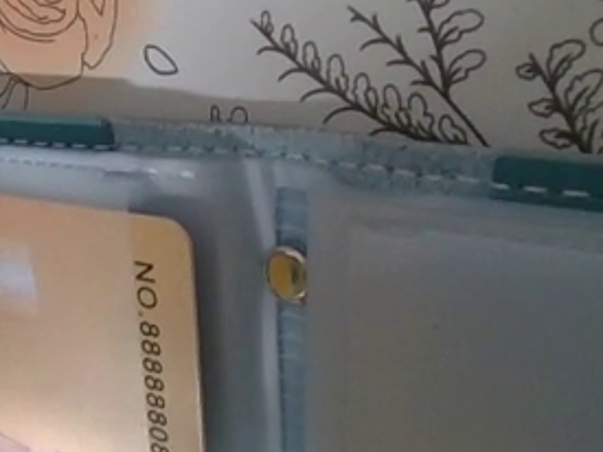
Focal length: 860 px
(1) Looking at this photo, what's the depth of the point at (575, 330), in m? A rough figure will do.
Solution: I'd say 0.08 m.
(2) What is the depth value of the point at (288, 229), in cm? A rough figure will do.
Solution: The camera is 9 cm from the point at (288, 229).
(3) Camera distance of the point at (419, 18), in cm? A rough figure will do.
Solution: The depth is 8 cm.
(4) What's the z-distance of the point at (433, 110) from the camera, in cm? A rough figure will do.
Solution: The depth is 8 cm.
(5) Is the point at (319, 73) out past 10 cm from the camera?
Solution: No
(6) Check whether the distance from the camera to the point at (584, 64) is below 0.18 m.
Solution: Yes
